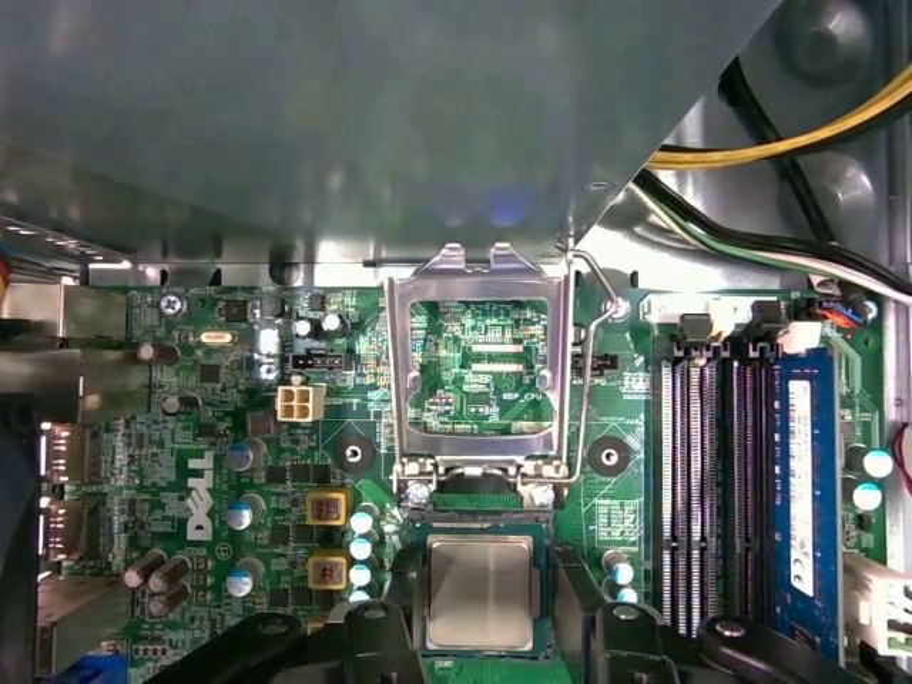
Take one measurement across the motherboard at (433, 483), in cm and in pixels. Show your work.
True size ~ 24.1 cm
Edges: (54, 488), (875, 478)
Size in pixels = sqrt((875 - 54)**2 + (488 - 478)**2) = 821 px
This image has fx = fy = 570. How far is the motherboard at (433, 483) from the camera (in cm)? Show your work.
Depth = focal length * true size / size in pixels = 570 * 24.1 / 821 = 16.7 cm
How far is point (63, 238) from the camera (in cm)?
14.7
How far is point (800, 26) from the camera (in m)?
0.181
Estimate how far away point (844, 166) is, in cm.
17.7
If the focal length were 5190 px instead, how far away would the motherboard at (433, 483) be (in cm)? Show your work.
Depth = focal length * true size / size in pixels = 5190 * 24.1 / 821 = 152.3 cm
